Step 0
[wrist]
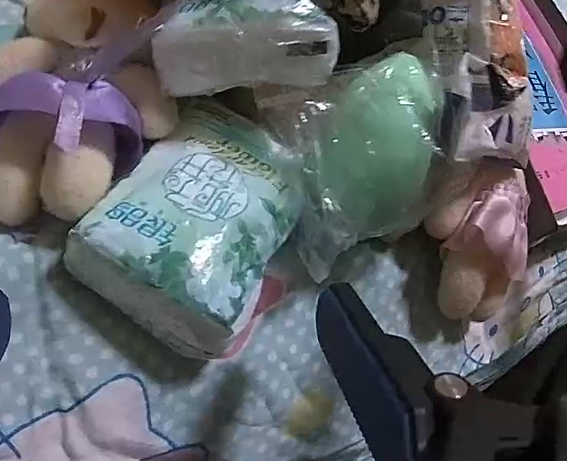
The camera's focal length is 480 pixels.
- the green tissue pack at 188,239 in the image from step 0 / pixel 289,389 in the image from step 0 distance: 7 centimeters
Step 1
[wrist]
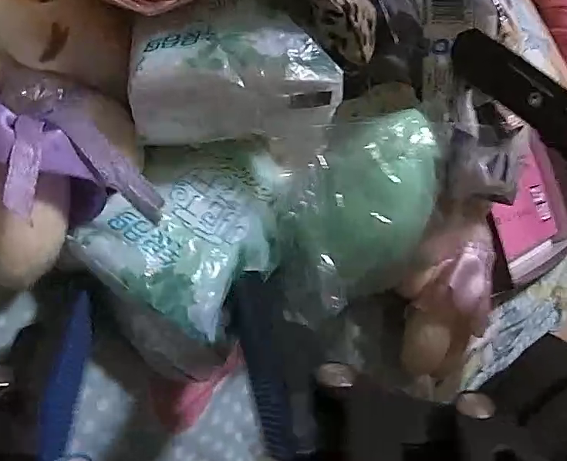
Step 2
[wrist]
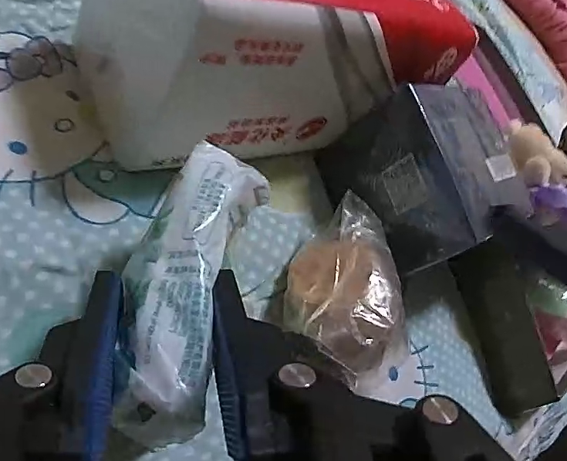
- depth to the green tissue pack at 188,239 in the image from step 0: 12 centimeters
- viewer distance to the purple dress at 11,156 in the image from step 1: 9 centimeters
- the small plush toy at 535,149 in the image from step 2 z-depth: 26 centimeters
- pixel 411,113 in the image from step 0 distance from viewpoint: 14 centimeters
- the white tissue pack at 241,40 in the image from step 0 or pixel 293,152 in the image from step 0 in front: the white tissue pack at 241,40 in the image from step 0
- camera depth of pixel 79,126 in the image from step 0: 11 centimeters
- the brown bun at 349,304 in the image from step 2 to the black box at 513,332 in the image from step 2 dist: 14 centimeters
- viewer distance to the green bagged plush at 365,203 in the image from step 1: 13 centimeters
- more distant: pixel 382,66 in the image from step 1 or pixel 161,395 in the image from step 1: pixel 382,66 in the image from step 1
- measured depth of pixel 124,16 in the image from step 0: 13 centimeters
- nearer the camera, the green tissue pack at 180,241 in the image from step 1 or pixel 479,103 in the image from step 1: the green tissue pack at 180,241 in the image from step 1
